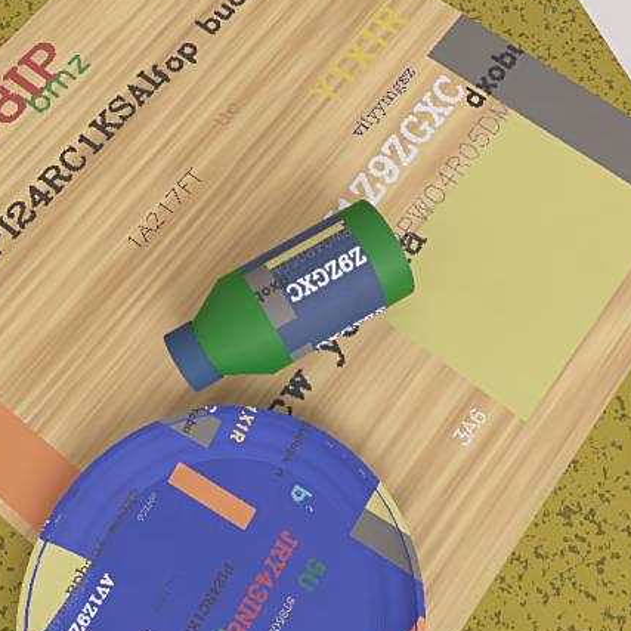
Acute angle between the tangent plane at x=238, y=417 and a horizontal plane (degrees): 37 degrees
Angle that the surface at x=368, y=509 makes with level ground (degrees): 25 degrees
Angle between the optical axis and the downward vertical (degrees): 15 degrees
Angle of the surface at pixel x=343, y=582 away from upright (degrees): 90 degrees
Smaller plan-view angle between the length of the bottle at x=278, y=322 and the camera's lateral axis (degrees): 30 degrees
